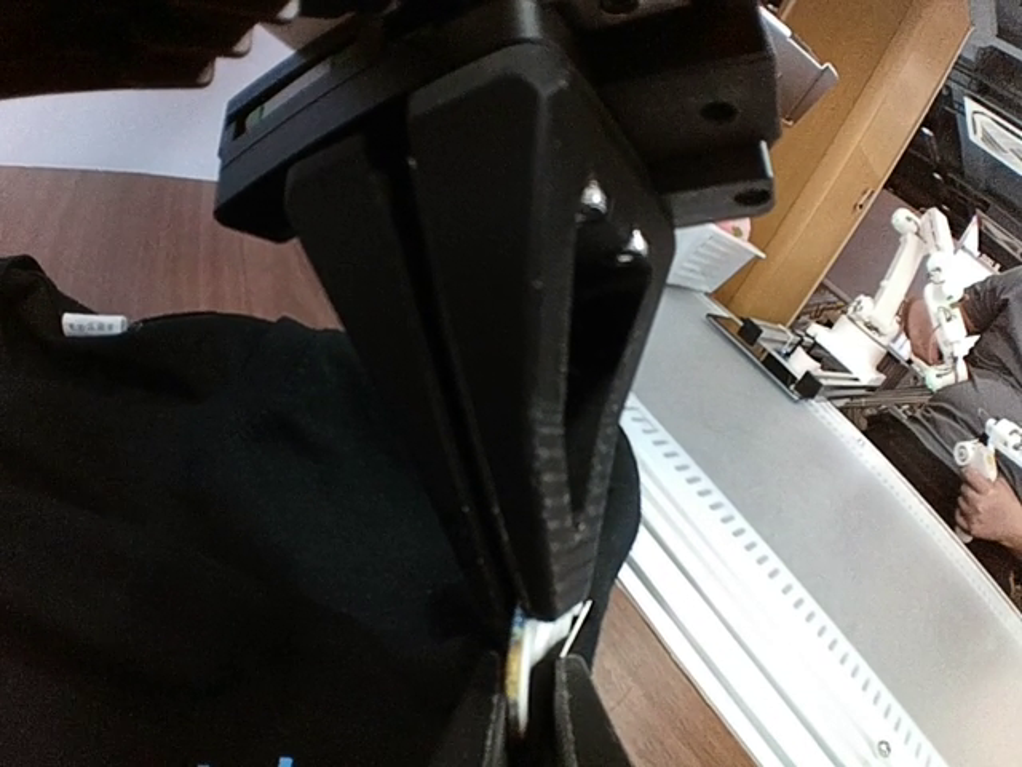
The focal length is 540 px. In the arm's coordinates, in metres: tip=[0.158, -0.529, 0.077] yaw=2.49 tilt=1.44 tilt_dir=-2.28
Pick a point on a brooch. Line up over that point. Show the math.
Brooch: at (516, 668)
Going straight down, the gripper lands at: (440, 763)
Error right in the image ≈ -0.009 m, ignoring height (the point only appears right of the landing spot because of the viewpoint)
Error up in the image ≈ -0.007 m, ignoring height (the point only appears above the landing spot because of the viewpoint)
Image right, in the arm's axes = (cos(yaw), sin(yaw)) = (cos(2.49), sin(2.49)) = (-0.795, 0.606)
Image up, in the arm's axes = (-sin(yaw), cos(yaw)) = (-0.606, -0.795)
Move = error right × image right + error up × image up = -0.009 × (-0.795, 0.606) + (-0.007) × (-0.606, -0.795) = (0.011, 0.000) m
New position = tip + move = (0.158, -0.529) + (0.011, 0.000) = (0.169, -0.529) m
Length of the move = √(0.011² + 0.000²) = 0.011 m
Lined up to begin with (within 0.02 m)? 0.011 < 0.02, so yes
